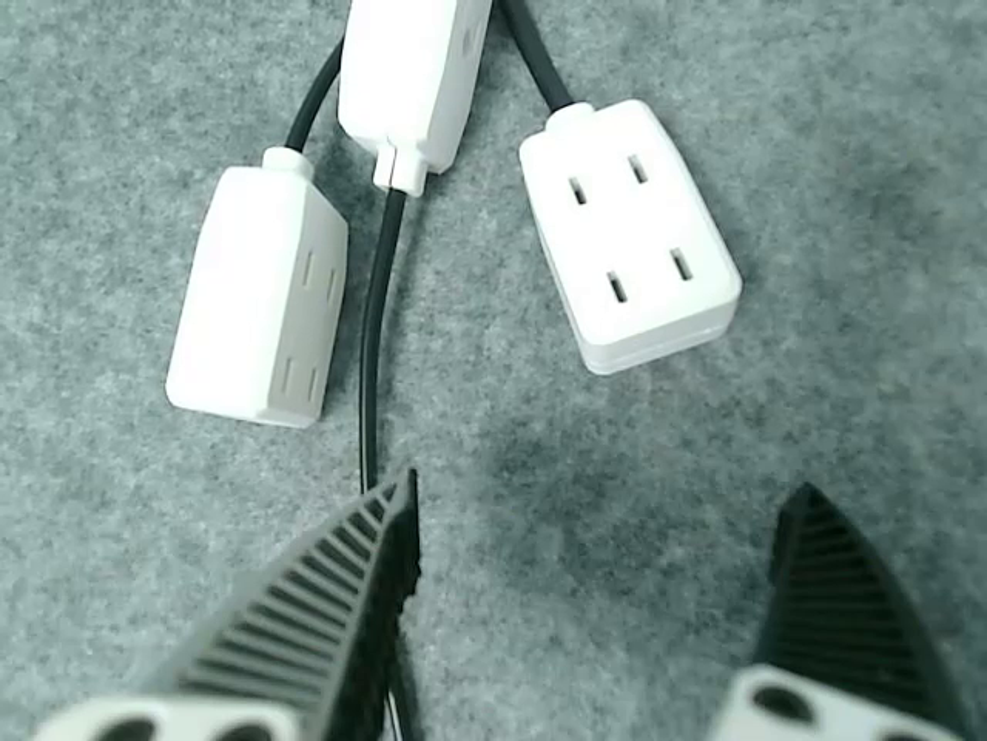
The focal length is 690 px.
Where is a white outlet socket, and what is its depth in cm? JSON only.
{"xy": [631, 232], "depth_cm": 12.8}
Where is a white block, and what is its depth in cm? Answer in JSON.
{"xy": [409, 70], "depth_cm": 13.3}
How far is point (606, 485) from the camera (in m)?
0.147
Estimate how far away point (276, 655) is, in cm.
8.3
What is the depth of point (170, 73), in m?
0.172
